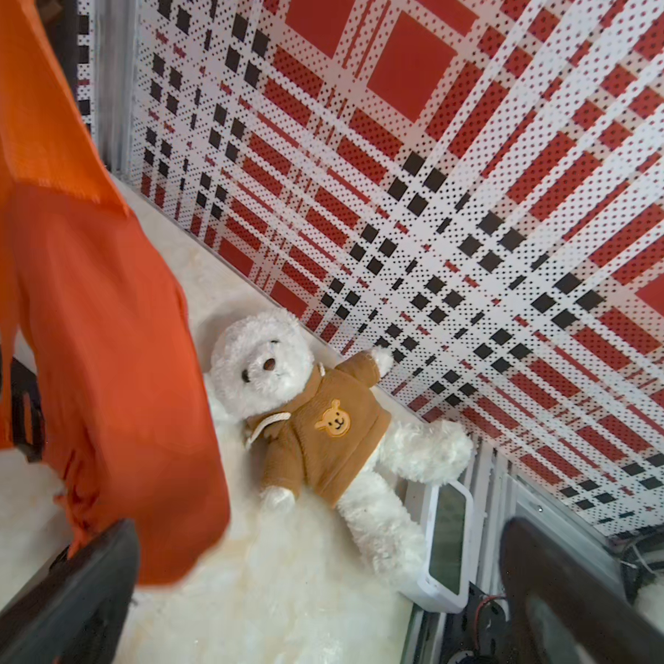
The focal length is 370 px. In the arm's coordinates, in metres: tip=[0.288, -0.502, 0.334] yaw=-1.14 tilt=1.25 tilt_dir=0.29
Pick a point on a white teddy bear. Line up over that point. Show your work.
White teddy bear: pixel (321, 420)
Where the gripper would land: (168, 652)
Gap right in the picture ≈ 0.103 m
Gap up in the picture ≈ 0.178 m
Picture right, in the arm's axes = (cos(yaw), sin(yaw)) = (cos(-1.14), sin(-1.14)) = (0.418, -0.909)
Picture up, in the arm's axes = (-sin(yaw), cos(yaw)) = (0.909, 0.418)
Move = gap right * picture right + gap up * picture up = 0.103 * (0.418, -0.909) + 0.178 * (0.909, 0.418) = (0.205, -0.019) m
Target = tip + move = (0.288, -0.502) + (0.205, -0.019) = (0.493, -0.521) m
Length of the move = sqrt(0.205^2 + (-0.019)^2) = 0.206 m
Lined up to begin with (within 0.02 m)? 0.206 >= 0.02, so no
